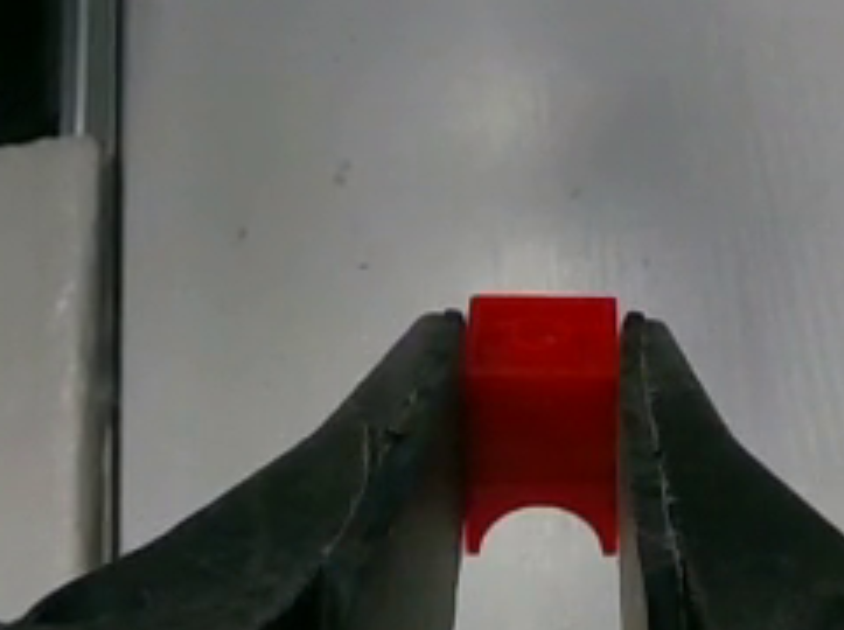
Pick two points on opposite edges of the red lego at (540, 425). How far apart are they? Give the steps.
Real span ≈ 1.2 cm
Endpoints: (467, 425), (618, 425)
Apparent span = 618 − 467 = 151 px
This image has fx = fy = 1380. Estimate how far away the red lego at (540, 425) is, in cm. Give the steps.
Depth = focal length × real span ÷ apparent span = 1380 × 1.2 ÷ 151 = 11.0 cm
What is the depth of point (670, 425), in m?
0.11
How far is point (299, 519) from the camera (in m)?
0.09
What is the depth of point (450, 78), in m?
0.47
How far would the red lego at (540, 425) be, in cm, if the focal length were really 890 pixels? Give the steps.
Depth = focal length × real span ÷ apparent span = 890 × 1.2 ÷ 151 = 7.1 cm
